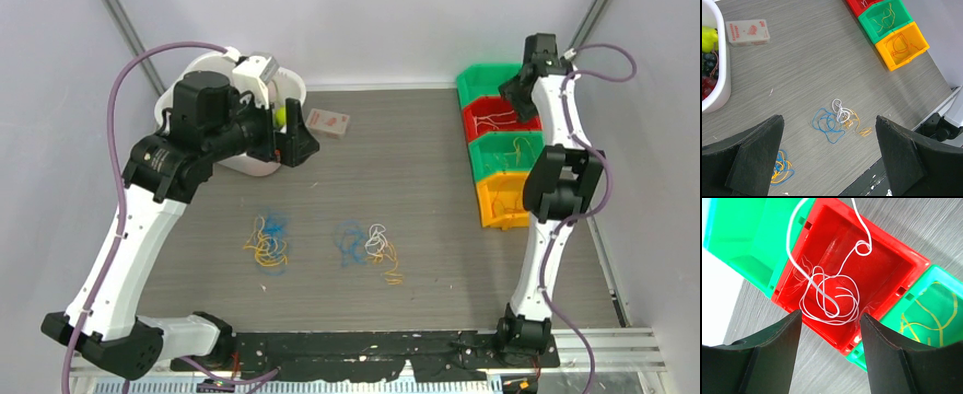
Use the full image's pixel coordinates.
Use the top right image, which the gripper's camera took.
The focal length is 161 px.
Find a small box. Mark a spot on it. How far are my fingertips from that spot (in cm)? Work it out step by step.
Where the fingertips would meet: pixel (829, 118), depth ≈ 14.9 cm
Small box: pixel (747, 32), depth ≈ 46.9 cm
Ahead = object depth − fingertip depth = 46.9 − 14.9 = 32.0 cm
Right of the fingertips ≈ -25.1 cm
Down from the fingertips ≈ -21.6 cm
Straight-line distance = √(ahead² + right² + down²) = √(32.0² + (-25.1)² + (-21.6)²) = 46.0 cm
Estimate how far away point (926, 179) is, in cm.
7.1
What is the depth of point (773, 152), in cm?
12.2
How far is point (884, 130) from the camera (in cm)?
12.6
